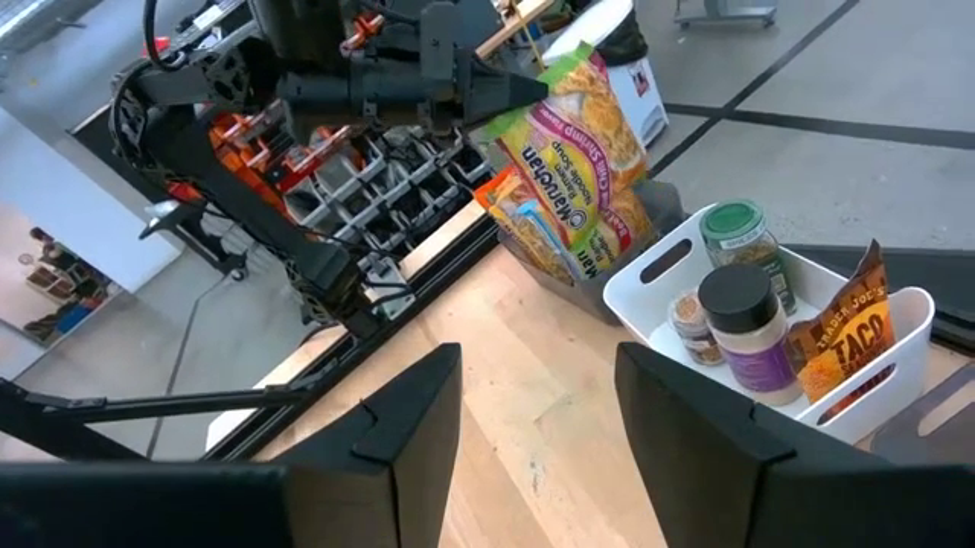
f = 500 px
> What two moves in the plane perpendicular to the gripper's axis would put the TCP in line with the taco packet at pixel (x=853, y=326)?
Right by 7.8 inches and down by 2.7 inches
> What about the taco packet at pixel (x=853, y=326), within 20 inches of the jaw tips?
Yes
